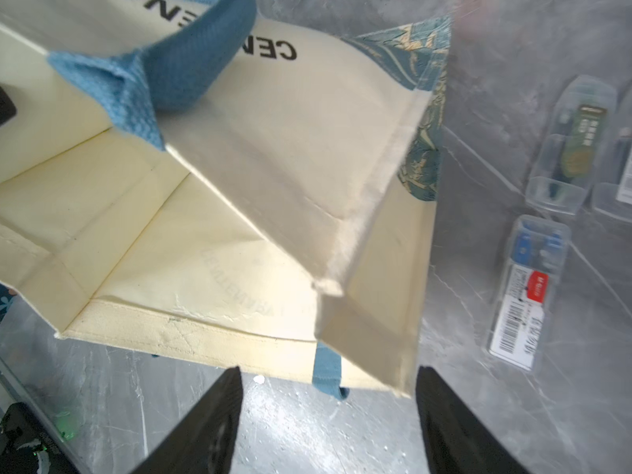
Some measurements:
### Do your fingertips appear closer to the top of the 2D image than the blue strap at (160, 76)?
no

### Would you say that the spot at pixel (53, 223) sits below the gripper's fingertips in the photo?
no

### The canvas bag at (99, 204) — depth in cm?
22.8 cm

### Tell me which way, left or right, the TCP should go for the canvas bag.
left

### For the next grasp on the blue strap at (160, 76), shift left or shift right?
left

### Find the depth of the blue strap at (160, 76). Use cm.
8.5 cm

